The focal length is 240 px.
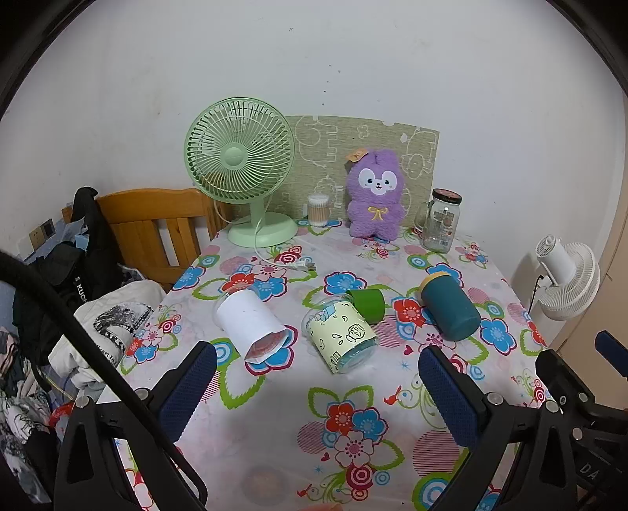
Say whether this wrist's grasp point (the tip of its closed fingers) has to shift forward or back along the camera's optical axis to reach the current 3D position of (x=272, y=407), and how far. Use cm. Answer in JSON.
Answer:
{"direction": "forward", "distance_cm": 11.0}

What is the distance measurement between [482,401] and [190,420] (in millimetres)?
282

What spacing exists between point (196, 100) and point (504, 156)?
0.90m

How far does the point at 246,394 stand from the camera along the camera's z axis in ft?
0.83

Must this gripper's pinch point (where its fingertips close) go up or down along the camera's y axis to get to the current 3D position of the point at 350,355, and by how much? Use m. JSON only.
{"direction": "down", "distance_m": 0.054}

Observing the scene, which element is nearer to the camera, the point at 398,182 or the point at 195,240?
the point at 398,182

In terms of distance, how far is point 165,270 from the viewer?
78.5 cm

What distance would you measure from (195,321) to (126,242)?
0.69 metres

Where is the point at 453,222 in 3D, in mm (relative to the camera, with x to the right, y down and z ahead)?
(313, -118, 480)

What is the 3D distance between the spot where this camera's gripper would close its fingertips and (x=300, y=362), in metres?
0.18

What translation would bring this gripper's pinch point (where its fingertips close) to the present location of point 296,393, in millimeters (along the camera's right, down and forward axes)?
(-23, 104, 127)

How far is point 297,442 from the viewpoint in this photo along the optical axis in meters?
0.21

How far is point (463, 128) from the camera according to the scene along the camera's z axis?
0.47 metres

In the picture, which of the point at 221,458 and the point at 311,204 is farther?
the point at 311,204

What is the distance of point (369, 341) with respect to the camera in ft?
0.84

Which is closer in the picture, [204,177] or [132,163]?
[204,177]

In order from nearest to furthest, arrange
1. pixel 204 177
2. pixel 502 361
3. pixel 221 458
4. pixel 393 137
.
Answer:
pixel 221 458 < pixel 502 361 < pixel 204 177 < pixel 393 137

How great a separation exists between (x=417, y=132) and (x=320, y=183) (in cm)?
29.8

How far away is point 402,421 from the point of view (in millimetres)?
222

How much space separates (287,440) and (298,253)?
0.38 meters

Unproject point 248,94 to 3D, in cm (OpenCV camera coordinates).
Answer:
(-17.6, -46.4, 47.7)

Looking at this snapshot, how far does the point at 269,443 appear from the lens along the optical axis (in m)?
0.20

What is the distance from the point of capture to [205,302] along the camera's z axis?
380 millimetres

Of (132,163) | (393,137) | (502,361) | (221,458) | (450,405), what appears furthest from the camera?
(132,163)

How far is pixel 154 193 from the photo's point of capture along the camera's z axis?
0.60m

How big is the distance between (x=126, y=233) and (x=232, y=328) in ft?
2.56

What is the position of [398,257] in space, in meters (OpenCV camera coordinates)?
(0.181, -0.037, 0.507)
